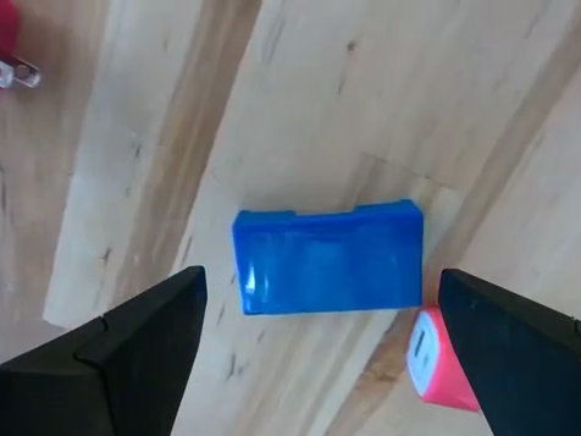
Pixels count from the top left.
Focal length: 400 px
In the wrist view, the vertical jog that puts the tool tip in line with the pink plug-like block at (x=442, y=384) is 4.0cm down.
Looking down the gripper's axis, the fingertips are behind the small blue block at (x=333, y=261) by 2.1cm.
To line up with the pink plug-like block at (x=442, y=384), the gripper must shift right.
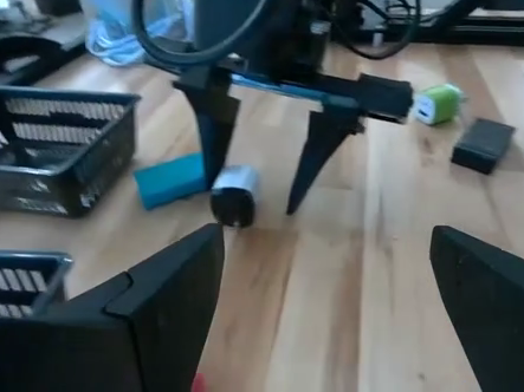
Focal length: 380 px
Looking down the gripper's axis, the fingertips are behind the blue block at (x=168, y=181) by 17.6cm.
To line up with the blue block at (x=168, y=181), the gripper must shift left.
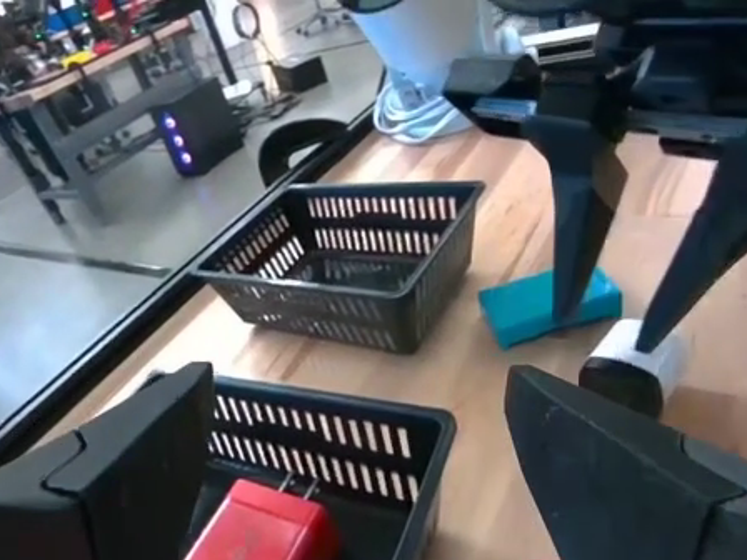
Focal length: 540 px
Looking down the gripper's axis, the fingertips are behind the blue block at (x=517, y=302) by 16.6cm.
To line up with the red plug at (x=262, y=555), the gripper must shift left.
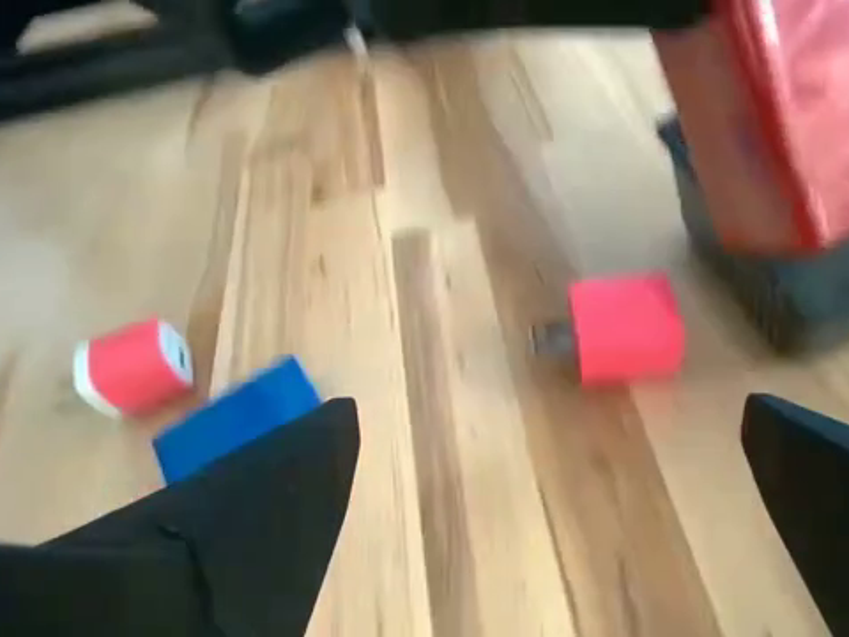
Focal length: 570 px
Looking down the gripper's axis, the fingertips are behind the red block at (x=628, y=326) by 9.8cm.
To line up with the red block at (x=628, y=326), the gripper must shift right.
